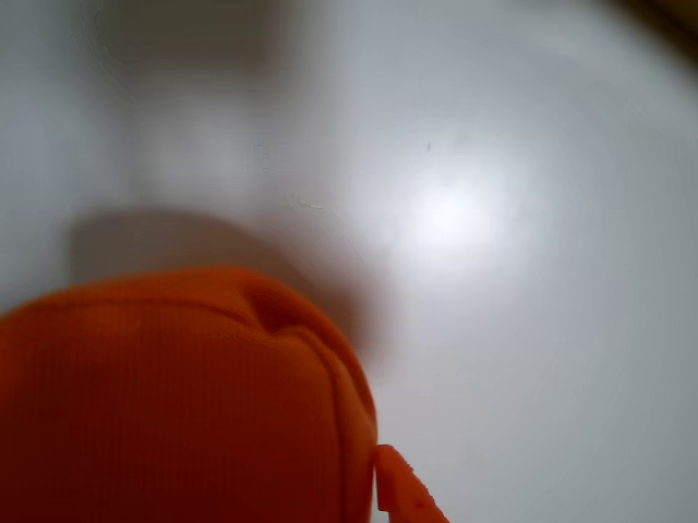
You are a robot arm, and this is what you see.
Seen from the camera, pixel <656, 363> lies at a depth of 0.15 meters.
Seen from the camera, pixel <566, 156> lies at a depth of 0.12 meters.
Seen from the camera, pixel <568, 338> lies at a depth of 0.14 meters.
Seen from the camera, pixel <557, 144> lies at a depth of 0.11 meters.
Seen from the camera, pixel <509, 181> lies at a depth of 0.12 meters.
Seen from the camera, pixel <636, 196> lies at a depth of 0.12 meters.
